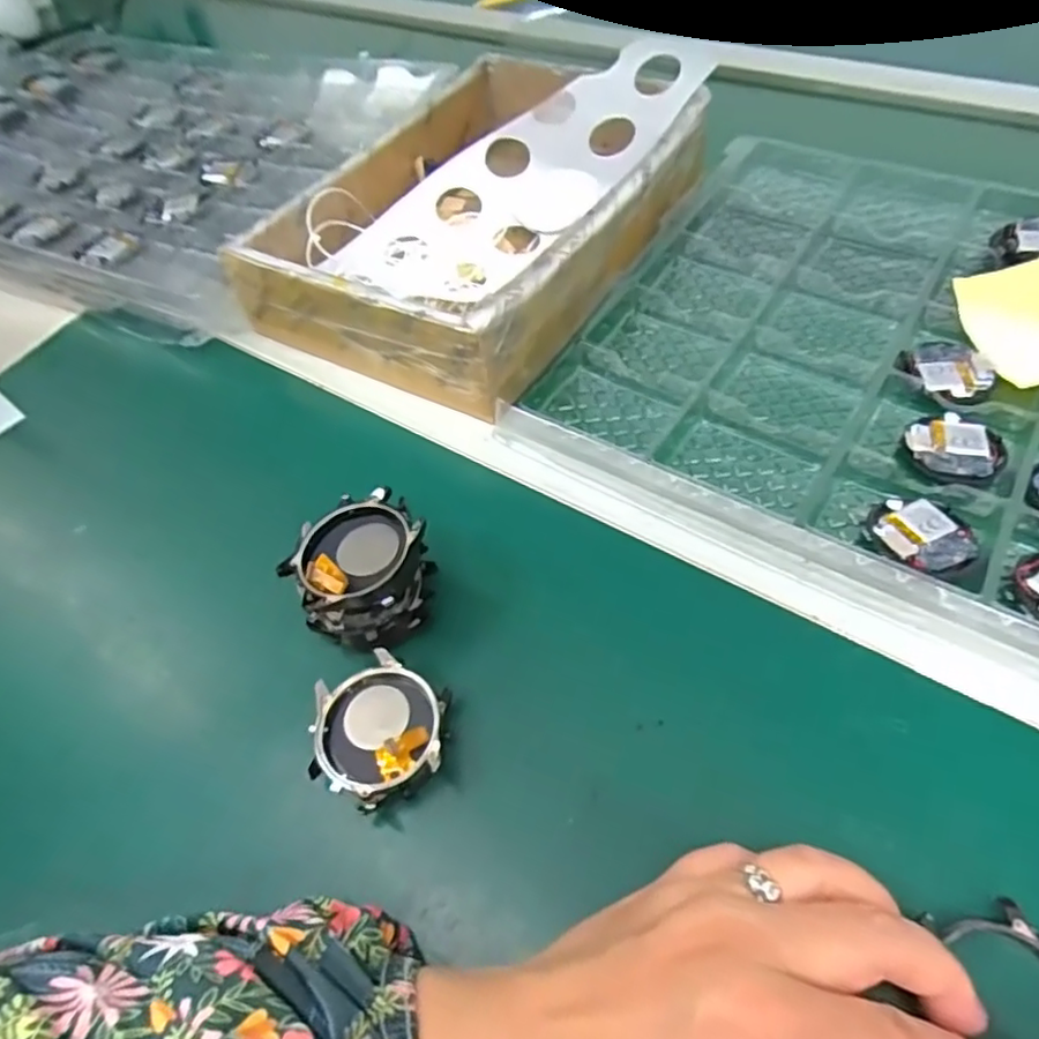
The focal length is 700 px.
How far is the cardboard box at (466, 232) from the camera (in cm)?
43.5
